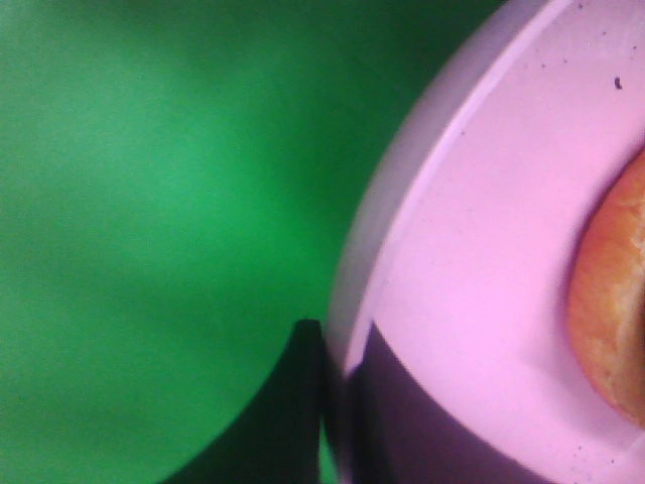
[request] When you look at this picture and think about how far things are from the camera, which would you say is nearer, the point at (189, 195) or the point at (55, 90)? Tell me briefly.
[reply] It's the point at (55, 90).
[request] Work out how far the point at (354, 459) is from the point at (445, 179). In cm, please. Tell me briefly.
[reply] It's about 6.2 cm.
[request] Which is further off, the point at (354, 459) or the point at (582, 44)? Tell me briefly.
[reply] The point at (582, 44).
